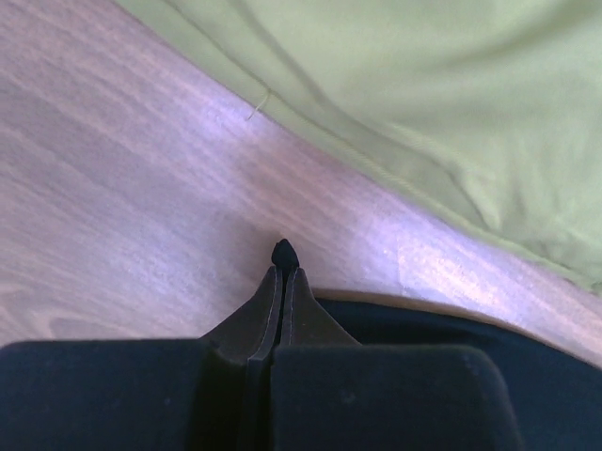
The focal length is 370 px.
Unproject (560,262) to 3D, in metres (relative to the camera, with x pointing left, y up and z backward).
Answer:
(-0.098, -0.012, -0.140)

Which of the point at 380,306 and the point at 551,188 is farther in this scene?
the point at 380,306

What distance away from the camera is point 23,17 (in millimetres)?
131

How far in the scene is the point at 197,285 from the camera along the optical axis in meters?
0.153

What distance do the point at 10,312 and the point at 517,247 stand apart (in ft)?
0.676

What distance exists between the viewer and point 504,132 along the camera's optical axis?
11.4 cm

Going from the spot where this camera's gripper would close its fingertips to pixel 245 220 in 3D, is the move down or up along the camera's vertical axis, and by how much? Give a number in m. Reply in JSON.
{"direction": "up", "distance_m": 0.023}

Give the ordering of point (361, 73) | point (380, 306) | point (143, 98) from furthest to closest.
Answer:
point (380, 306) > point (143, 98) > point (361, 73)

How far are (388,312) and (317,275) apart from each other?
0.035m

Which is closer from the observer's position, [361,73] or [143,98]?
[361,73]

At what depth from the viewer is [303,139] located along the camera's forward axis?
0.474ft

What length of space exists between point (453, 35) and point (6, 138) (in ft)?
0.526

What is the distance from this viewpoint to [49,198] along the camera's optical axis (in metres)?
0.143

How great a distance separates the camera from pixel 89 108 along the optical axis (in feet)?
0.451

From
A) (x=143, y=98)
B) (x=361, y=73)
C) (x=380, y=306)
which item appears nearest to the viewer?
(x=361, y=73)

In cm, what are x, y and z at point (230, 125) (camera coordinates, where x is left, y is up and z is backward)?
(2.8, 4.0, -14.2)

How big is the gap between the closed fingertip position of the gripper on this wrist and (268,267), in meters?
0.010

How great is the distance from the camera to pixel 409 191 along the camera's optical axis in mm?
136

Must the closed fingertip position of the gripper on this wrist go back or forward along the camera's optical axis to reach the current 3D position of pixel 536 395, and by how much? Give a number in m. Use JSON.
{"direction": "forward", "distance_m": 0.030}

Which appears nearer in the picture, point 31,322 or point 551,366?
point 31,322

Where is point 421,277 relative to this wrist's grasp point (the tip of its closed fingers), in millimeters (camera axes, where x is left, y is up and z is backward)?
(-57, -2, -8)

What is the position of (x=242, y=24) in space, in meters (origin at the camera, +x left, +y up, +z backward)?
(0.019, 0.063, -0.112)

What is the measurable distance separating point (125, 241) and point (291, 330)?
0.095 meters

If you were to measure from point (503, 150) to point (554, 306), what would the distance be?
0.295 ft

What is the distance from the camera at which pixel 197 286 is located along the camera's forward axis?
153 mm

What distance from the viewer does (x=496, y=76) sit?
102 millimetres

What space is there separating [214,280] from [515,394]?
155 millimetres
